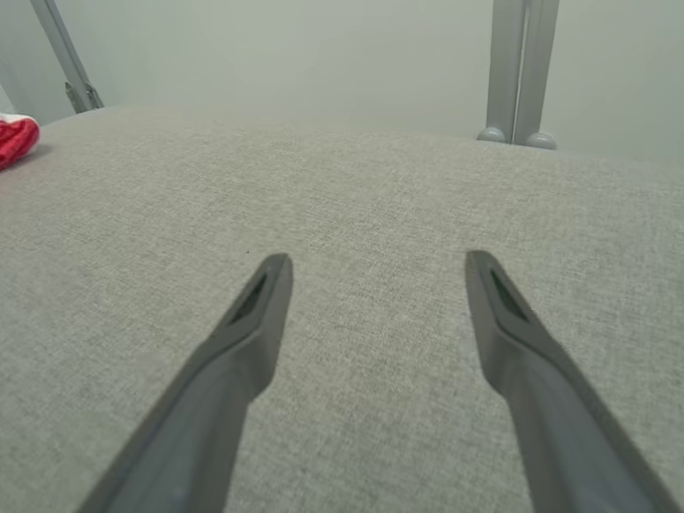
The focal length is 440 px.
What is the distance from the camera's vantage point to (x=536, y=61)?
509mm

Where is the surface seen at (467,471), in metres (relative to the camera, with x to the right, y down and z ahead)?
(0.036, 0.061, 0.125)

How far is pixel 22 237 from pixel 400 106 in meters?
0.52

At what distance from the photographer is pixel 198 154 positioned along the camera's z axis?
0.32 m

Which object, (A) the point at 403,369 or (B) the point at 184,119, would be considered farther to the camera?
(B) the point at 184,119

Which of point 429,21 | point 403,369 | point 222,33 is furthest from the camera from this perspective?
point 222,33

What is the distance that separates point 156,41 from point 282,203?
0.79 m

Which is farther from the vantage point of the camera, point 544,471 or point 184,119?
point 184,119

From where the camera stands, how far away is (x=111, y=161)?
332 mm

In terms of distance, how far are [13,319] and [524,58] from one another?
0.56 meters

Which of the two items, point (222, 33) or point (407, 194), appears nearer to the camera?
point (407, 194)

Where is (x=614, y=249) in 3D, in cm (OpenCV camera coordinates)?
(12.0, -0.3, 18.6)

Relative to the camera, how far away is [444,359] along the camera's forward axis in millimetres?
154

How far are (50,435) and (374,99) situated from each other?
61.2cm

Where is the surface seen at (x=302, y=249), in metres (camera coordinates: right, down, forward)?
(-0.019, -0.003, 0.211)

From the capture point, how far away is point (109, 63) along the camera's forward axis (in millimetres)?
974

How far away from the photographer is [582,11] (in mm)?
449

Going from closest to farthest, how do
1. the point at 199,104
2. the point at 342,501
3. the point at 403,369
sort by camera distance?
1. the point at 342,501
2. the point at 403,369
3. the point at 199,104

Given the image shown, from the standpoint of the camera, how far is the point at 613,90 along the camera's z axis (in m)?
0.48

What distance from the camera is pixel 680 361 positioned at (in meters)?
0.14

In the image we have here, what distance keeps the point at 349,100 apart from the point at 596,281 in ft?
1.92

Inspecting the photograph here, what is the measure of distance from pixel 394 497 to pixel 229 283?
115 mm

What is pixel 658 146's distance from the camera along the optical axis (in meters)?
0.49
